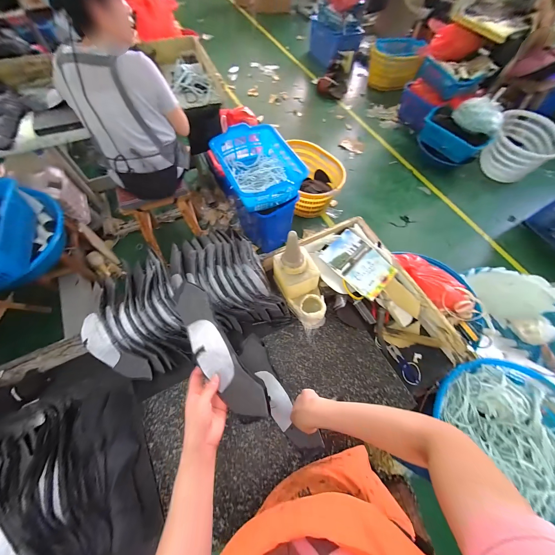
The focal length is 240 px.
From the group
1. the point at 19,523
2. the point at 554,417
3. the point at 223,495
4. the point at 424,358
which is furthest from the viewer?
the point at 554,417

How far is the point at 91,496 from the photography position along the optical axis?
459 mm

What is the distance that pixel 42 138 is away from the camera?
109.7 centimetres

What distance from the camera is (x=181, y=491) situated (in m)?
0.350

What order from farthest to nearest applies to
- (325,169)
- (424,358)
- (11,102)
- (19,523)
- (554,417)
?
1. (325,169)
2. (11,102)
3. (554,417)
4. (424,358)
5. (19,523)

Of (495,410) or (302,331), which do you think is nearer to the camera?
(302,331)

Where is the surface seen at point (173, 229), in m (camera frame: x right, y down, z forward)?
(-0.819, -0.376, 1.843)

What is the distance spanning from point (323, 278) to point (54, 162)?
1.692 m

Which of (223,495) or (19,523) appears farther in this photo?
(223,495)

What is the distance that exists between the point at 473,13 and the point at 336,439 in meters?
2.846

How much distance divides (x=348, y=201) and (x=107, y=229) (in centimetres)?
187.0

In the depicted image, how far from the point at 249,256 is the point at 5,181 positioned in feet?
3.859

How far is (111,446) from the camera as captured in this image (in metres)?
0.513

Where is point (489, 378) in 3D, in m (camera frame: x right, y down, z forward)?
(0.728, 0.345, 0.807)

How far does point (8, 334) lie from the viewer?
1251 mm

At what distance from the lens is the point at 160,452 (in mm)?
558

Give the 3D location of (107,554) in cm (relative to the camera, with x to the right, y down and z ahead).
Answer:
(-30.7, 50.0, 42.4)

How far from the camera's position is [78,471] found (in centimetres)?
48.8

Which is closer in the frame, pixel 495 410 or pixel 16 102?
pixel 495 410

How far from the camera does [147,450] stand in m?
0.555

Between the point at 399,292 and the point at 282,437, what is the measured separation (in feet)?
1.756

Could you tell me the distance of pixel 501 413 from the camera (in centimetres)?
76.1

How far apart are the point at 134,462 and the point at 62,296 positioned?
1.130 m
